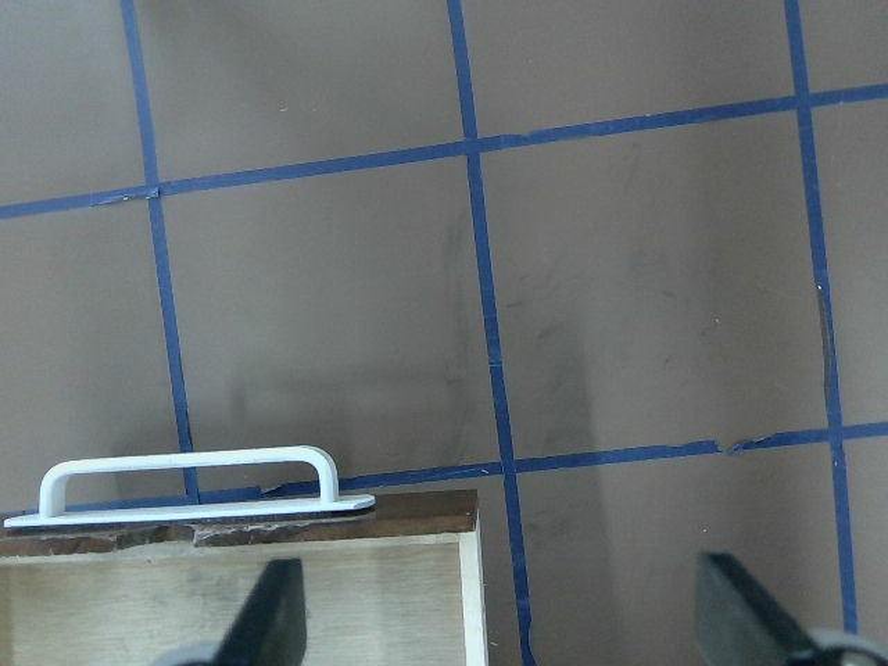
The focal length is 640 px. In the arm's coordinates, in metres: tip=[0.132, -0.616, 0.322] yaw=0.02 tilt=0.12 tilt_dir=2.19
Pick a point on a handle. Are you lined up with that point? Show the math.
Handle: pixel (53, 484)
Going straight down, the gripper lands at: (494, 413)
Error right in the image ≈ -0.243 m
Error up in the image ≈ -0.019 m
Image right, in the arm's axes = (cos(yaw), sin(yaw)) = (cos(0.02), sin(0.02)) = (1.000, 0.020)
Image up, in the arm's axes = (-sin(yaw), cos(yaw)) = (-0.020, 1.000)
Move = error right × image right + error up × image up = -0.243 × (1.000, 0.020) + (-0.019) × (-0.020, 1.000) = (-0.243, -0.024) m
Target = tip + move = (0.132, -0.616) + (-0.243, -0.024) = (-0.111, -0.640) m
Distance to move = √((-0.243)² + (-0.024)²) = 0.244 m
Lined up (within 0.02 m)? 0.244 ≥ 0.02, so no
